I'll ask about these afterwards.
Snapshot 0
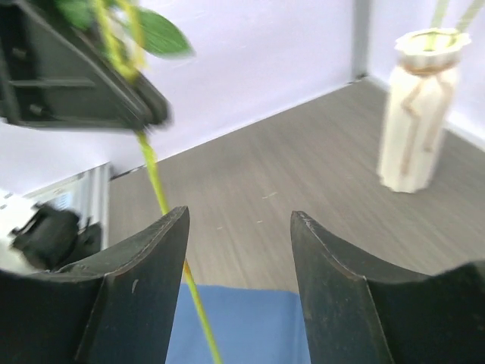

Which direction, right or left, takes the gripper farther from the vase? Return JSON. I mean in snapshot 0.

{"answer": "left"}

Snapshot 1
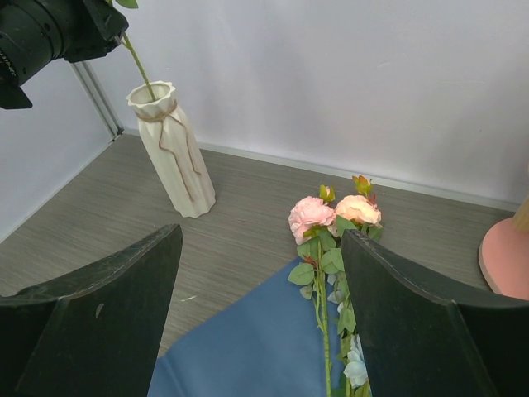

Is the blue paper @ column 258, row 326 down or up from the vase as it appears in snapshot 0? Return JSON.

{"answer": "down"}

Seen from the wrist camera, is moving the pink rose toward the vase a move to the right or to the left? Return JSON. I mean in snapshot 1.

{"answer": "left"}

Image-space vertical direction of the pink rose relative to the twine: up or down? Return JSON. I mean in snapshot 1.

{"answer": "down"}

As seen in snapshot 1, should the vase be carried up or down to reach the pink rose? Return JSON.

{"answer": "down"}

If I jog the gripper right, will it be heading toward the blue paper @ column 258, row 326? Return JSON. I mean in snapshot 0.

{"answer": true}

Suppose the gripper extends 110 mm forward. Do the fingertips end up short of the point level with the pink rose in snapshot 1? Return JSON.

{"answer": true}

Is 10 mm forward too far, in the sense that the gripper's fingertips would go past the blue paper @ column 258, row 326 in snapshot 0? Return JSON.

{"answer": false}

